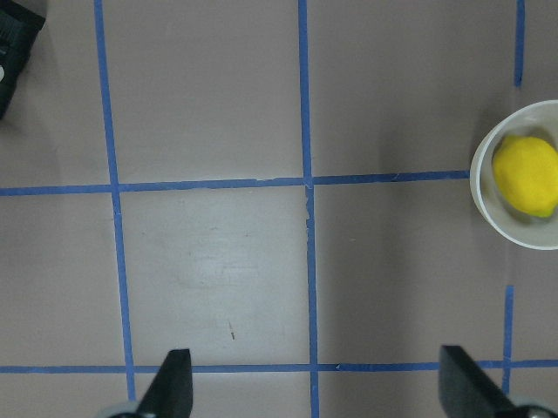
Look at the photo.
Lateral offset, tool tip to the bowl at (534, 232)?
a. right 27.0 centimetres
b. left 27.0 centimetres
a.
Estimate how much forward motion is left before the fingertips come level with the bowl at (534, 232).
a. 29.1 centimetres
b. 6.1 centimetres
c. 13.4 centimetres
a.
